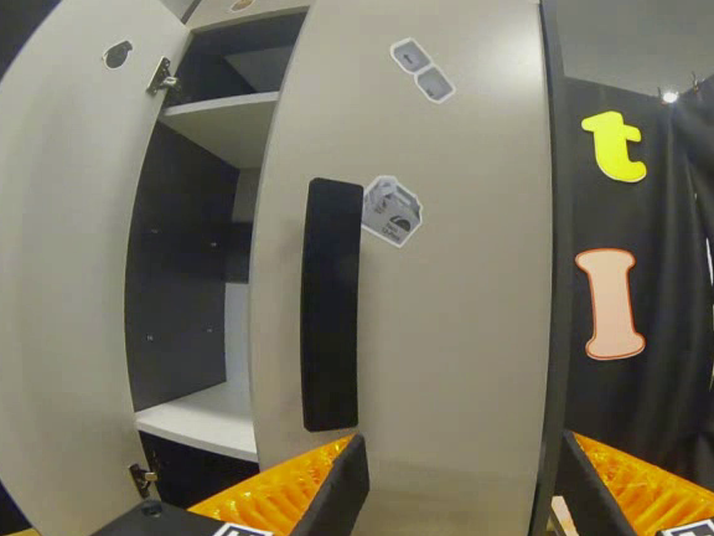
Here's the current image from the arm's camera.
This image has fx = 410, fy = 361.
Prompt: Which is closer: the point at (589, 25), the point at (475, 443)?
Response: the point at (475, 443)

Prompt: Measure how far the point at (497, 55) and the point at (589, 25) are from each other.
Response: 112 centimetres

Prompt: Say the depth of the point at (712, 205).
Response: 73 centimetres

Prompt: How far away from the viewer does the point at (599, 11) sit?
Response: 91 centimetres

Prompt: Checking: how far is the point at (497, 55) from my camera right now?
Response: 35 centimetres

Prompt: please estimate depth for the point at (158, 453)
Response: 47 centimetres

